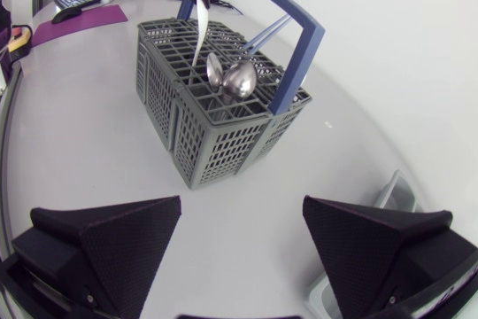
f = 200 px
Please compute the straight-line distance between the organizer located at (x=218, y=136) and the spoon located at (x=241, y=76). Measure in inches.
Roughly 2.2 in.
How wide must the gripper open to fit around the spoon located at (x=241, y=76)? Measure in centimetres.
I'd estimate 3.0 cm.
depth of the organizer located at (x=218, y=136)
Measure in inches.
About 6.7 in from the camera.
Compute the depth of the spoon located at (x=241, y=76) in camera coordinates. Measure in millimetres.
It's about 169 mm away.
